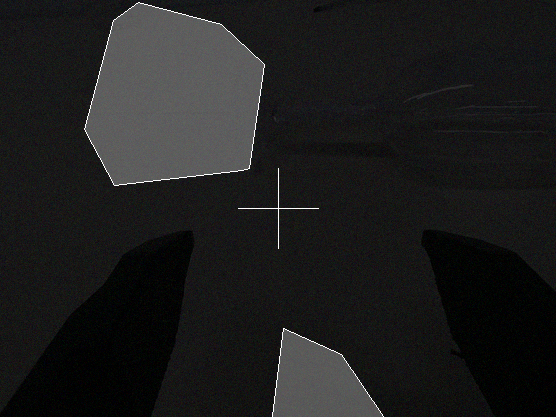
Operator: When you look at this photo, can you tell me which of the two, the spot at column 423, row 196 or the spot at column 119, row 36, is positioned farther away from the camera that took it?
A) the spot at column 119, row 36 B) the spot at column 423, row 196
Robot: A
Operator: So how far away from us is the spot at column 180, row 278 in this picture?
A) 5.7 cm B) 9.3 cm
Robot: B
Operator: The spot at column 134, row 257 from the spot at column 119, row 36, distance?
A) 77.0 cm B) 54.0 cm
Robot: B
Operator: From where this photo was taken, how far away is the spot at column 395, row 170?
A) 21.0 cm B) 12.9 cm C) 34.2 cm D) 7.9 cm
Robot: A
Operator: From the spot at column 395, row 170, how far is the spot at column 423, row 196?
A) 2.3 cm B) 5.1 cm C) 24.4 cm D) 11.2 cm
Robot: A
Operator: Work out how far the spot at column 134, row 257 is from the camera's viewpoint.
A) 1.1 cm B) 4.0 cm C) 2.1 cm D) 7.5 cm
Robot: D
